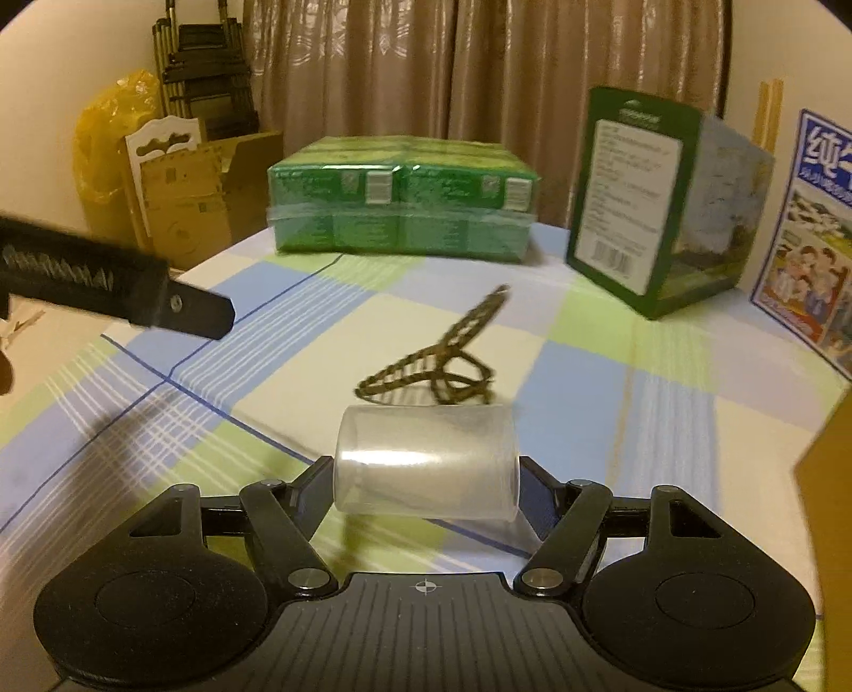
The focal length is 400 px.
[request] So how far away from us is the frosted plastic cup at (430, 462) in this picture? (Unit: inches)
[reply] 5.2 in
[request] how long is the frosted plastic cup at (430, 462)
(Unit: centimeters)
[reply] 6.3 cm
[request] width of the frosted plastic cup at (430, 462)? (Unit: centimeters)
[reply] 4.1 cm
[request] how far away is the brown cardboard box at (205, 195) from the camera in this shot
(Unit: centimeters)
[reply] 85.3 cm
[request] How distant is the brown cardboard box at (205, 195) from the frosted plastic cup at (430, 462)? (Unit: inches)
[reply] 40.9 in
